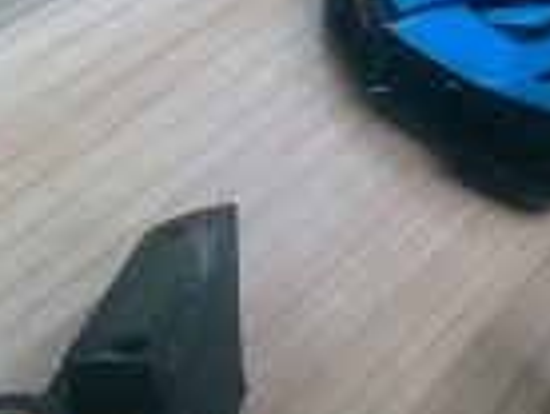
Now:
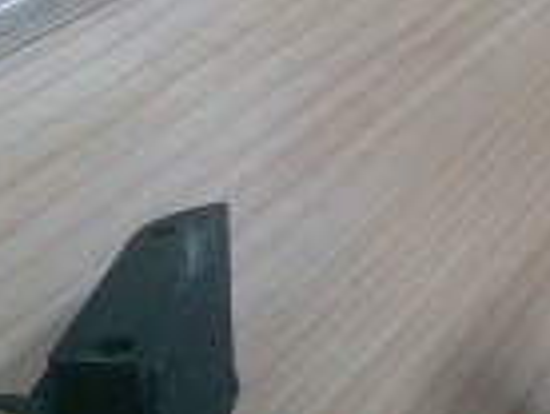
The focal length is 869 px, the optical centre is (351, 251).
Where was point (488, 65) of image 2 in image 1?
out of view
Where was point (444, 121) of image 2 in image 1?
hidden
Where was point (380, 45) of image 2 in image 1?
out of view
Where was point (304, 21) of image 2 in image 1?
out of view
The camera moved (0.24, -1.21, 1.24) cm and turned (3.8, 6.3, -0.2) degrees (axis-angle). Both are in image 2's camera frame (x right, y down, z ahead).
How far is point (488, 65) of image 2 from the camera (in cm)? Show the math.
Match in image 1: out of view, so can't triangulate
Estimated depth ~ 14.8 cm
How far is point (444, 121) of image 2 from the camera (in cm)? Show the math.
Match in image 1: hidden, so can't triangulate
Estimated depth ~ 13.9 cm
